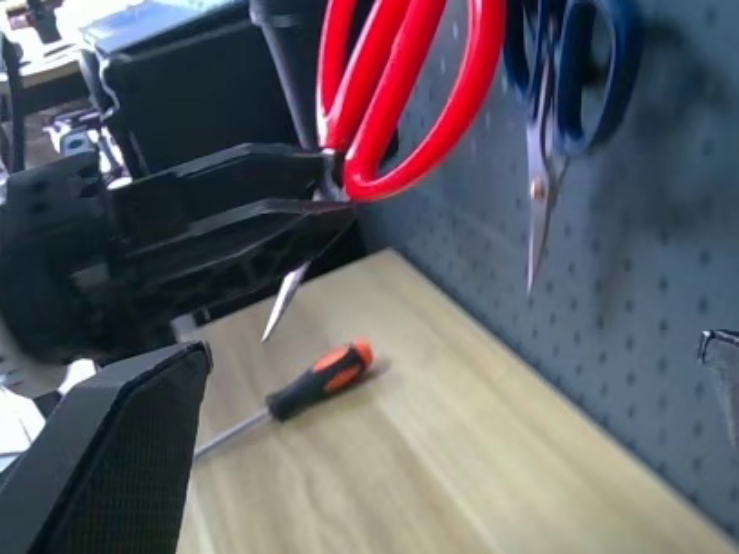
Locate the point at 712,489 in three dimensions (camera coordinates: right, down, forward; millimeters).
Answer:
(173, 107, 348)

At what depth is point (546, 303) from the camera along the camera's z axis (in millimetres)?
442

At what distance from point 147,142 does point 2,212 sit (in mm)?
636

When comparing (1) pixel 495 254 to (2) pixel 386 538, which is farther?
(1) pixel 495 254

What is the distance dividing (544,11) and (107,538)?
0.249 m

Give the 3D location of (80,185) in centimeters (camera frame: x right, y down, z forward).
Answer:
(-8.7, -2.8, 21.8)

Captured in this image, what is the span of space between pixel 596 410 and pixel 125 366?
388 mm

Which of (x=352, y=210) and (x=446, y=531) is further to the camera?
(x=446, y=531)

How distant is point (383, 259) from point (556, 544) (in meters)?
0.368

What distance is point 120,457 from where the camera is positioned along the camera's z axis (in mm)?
74

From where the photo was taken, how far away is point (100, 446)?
71mm

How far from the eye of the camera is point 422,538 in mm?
390

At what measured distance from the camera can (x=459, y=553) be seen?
377 mm

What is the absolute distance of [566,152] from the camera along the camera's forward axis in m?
0.283

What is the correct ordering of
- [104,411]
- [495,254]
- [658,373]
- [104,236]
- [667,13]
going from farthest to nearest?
1. [495,254]
2. [658,373]
3. [667,13]
4. [104,236]
5. [104,411]

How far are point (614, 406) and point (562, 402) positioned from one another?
5.2 centimetres

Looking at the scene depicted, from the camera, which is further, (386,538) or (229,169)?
(386,538)

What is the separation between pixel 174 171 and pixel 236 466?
0.933 feet

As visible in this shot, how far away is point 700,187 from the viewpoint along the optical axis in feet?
0.905

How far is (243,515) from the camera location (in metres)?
0.437

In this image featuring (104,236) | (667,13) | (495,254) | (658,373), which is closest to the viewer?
(104,236)

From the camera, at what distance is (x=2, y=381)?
0.211 metres

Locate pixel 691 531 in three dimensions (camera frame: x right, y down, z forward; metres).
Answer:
(0.166, 0.131, 0.356)
